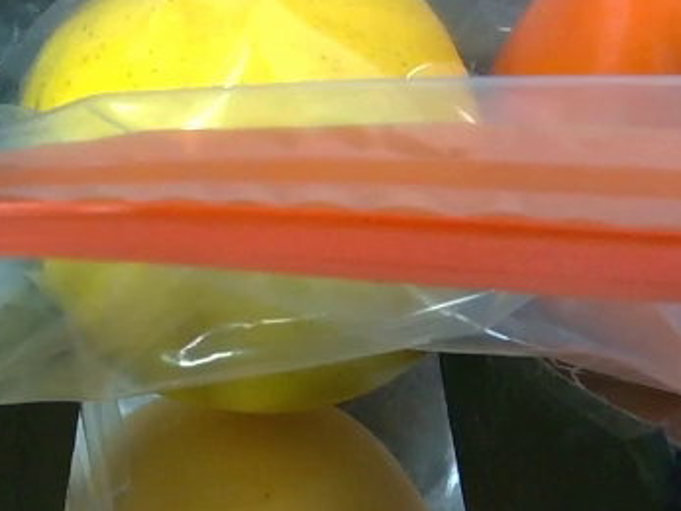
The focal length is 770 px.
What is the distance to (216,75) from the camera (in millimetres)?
105

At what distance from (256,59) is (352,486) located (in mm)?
72

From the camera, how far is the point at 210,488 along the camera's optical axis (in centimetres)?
12.6

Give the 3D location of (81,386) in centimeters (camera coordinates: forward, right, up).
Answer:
(10.8, -3.7, -1.9)

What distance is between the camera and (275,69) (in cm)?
10.5

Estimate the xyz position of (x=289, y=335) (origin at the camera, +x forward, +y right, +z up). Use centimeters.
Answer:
(9.9, -0.7, -1.0)

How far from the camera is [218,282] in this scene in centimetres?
9.5

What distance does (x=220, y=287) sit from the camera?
0.314ft

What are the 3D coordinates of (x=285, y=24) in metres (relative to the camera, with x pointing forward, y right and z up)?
(0.108, -0.008, 0.033)

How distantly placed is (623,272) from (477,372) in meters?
0.04

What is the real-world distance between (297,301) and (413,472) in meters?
0.10

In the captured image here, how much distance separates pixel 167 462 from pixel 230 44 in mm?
71

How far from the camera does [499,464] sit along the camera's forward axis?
111 millimetres

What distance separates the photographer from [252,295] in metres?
0.10

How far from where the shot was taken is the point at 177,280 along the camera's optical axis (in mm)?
95

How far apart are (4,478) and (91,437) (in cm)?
4.6

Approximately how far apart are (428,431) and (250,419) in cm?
6.1

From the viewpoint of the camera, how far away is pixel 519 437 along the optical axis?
4.00 inches
